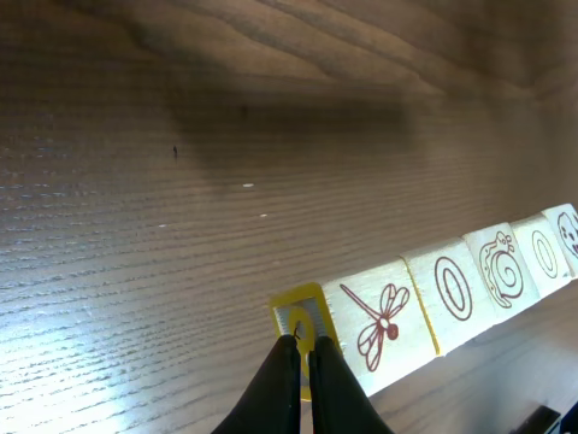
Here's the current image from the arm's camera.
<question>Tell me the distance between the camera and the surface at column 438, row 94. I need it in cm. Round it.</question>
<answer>27 cm</answer>
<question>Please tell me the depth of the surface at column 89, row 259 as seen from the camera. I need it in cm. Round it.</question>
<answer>15 cm</answer>
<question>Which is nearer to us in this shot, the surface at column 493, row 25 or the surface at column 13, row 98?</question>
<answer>the surface at column 13, row 98</answer>
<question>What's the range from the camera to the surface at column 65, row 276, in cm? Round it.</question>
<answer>15 cm</answer>
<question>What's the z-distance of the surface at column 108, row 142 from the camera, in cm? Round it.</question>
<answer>15 cm</answer>
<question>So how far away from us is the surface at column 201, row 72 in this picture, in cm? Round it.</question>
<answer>17 cm</answer>
